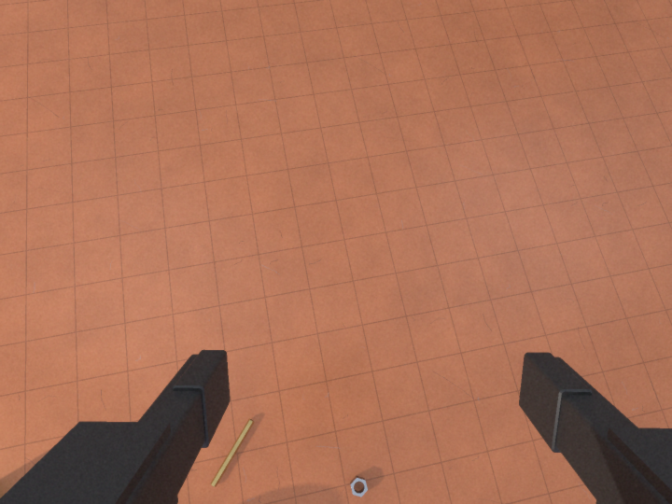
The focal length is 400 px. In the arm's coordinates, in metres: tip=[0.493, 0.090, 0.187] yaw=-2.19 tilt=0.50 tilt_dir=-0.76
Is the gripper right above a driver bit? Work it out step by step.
Driver bit: at (231, 453)
Where the gripper would land: (337, 368)
Offset right in the image ≈ -0.088 m
Offset up in the image ≈ -0.068 m
Image right, in the arm's axes = (cos(yaw), sin(yaw)) = (cos(-2.19), sin(-2.19)) = (-0.580, -0.814)
Image up, in the arm's axes = (-sin(yaw), cos(yaw)) = (0.814, -0.580)
Move = offset right × image right + offset up × image up = -0.088 × (-0.580, -0.814) + (-0.068) × (0.814, -0.580) = (-0.004, 0.111) m
Target = tip + move = (0.493, 0.090) + (-0.004, 0.111) = (0.489, 0.201) m
Distance to move = √((-0.004)² + 0.111²) = 0.111 m
Lined up (within 0.02 m)? 0.111 ≥ 0.02, so no
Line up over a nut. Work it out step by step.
Nut: at (362, 490)
Where the gripper would land: (337, 368)
Offset right in the image ≈ 0.021 m
Offset up in the image ≈ -0.097 m
Image right, in the arm's axes = (cos(yaw), sin(yaw)) = (cos(-2.19), sin(-2.19)) = (-0.580, -0.814)
Image up, in the arm's axes = (-sin(yaw), cos(yaw)) = (0.814, -0.580)
Move = offset right × image right + offset up × image up = 0.021 × (-0.580, -0.814) + (-0.097) × (0.814, -0.580) = (-0.091, 0.039) m
Target = tip + move = (0.493, 0.090) + (-0.091, 0.039) = (0.402, 0.129) m
Distance to move = √((-0.091)² + 0.039²) = 0.099 m
Lined up to begin with (within 0.02 m)? 0.099 ≥ 0.02, so no
